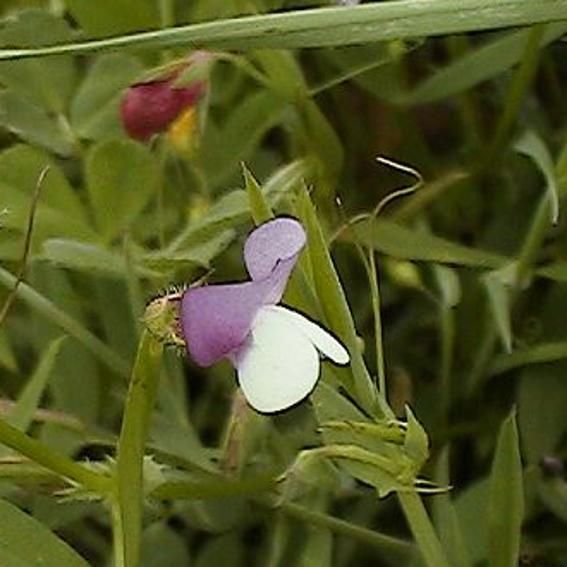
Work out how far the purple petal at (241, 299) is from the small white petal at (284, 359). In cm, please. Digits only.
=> 0.8
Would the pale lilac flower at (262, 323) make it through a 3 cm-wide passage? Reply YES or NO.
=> YES
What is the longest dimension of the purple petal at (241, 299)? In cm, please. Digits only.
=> 1.6
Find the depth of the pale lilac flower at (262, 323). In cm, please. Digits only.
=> 23.6
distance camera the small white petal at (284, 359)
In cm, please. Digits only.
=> 23.2
